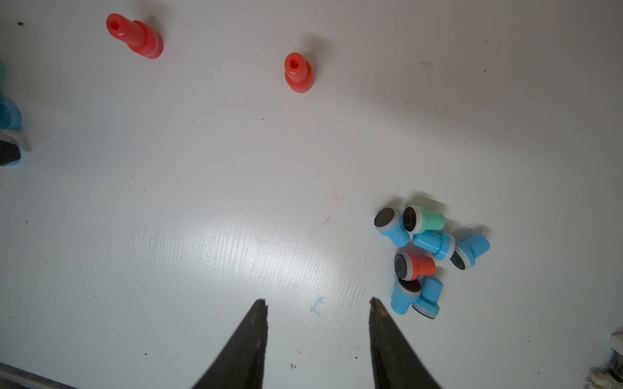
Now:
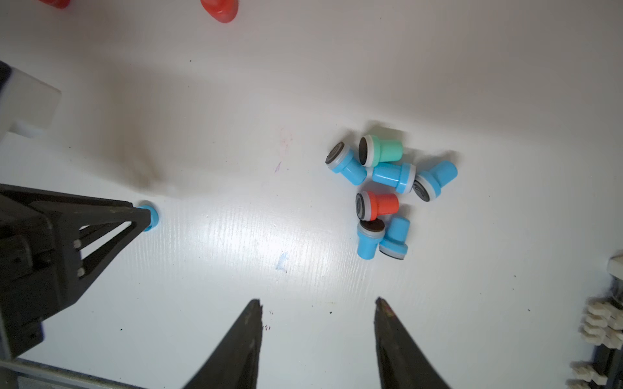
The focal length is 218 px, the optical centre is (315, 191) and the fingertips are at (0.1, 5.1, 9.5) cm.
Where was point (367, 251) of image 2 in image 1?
[401, 306]
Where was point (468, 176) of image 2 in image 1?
[498, 249]
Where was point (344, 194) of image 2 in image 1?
[384, 251]
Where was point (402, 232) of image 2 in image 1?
[435, 293]
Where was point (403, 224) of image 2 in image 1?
[437, 286]
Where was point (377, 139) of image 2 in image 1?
[424, 211]
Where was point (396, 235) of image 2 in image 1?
[430, 296]
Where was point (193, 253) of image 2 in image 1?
[232, 288]
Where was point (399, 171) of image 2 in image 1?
[440, 241]
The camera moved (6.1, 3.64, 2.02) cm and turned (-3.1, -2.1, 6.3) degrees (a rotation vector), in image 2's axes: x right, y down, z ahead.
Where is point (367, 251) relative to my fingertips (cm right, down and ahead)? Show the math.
Match in image 1: (401, 306)
Lens distortion: small
Without the rotation = (401, 306) rotated by (3.1, 2.1, -6.3) degrees = (419, 283)
Shift in x = 419 − 367 = 52 px
Pixels from centre = 419 − 315 = 104 px
Depth = (focal length × move right − pixels from centre × move ahead) ÷ shift = (218 × 6.1 − 104 × 2.02) ÷ 52 = (1329.8 − 210.08) ÷ 52 = 1119.72 ÷ 52 = 21.5 cm
Right of the camera ≈ 5.1 cm
Down from the camera ≈ 5.5 cm
Offset = (right, down, depth) − fingertips = (5.1, 5.5, 21.5) − (0.1, 5.1, 9.5) = (5.0, 0.4, 12.0) cm
Between the fingers? no
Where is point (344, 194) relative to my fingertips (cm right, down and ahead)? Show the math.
Match in image 1: (384, 251)
Lens distortion: small
Without the rotation = (384, 251) rotated by (3.1, 2.1, -6.3) degrees = (398, 231)
Shift in x = 398 − 344 = 54 px
Pixels from centre = 398 − 315 = 83 px
Depth = (focal length × move right − pixels from centre × move ahead) ÷ shift = (218 × 6.1 − 83 × 2.02) ÷ 54 = (1329.8 − 167.66) ÷ 54 = 1162.14 ÷ 54 = 21.5 cm
Right of the camera = (x − centre x) × depth ÷ focal length = (344 − 315) × 21.5 ÷ 218 = 2.9 cm
Down from the camera = (y − centre y) × depth ÷ focal length = (194 − 191) × 21.5 ÷ 218 = 0.3 cm
Offset = (right, down, depth) − fingertips = (2.9, 0.3, 21.5) − (0.1, 5.1, 9.5) = (2.8, -4.8, 12.0) cm
Between the fingers? no
